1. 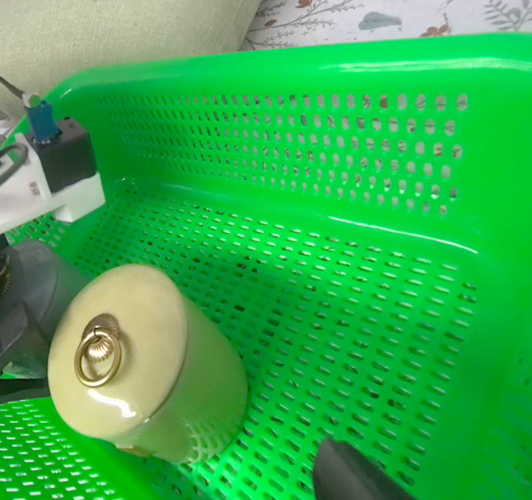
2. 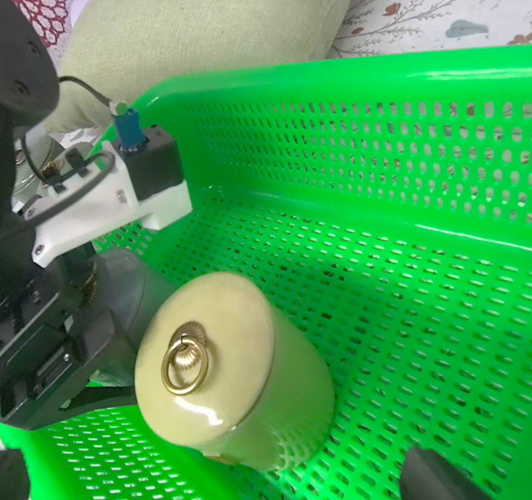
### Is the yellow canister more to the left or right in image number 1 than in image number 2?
left

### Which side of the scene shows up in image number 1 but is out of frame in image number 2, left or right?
right

